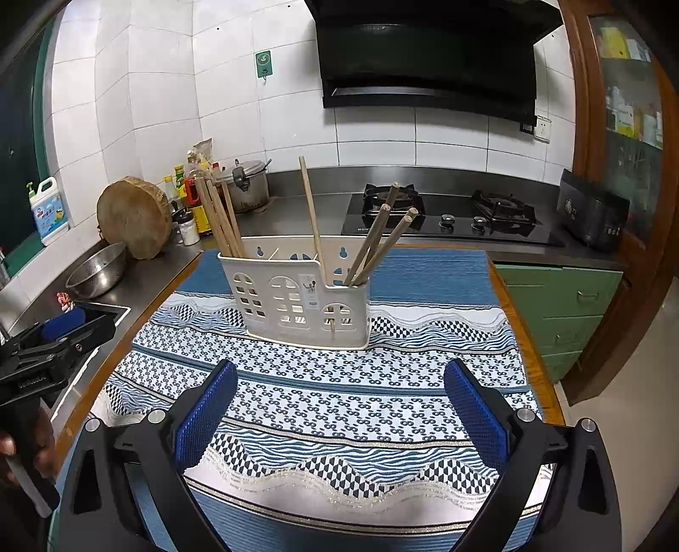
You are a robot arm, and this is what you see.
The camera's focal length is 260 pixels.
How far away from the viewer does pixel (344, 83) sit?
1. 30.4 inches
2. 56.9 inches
1. 30.4 inches
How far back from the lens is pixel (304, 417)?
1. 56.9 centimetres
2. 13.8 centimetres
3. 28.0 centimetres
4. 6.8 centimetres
3. 28.0 centimetres
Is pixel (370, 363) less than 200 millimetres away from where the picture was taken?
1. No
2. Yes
1. No
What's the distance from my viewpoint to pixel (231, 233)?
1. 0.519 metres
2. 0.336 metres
2. 0.336 metres
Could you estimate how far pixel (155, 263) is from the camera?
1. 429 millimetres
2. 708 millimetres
2. 708 millimetres
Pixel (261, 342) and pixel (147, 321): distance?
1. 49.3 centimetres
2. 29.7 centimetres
2. 29.7 centimetres
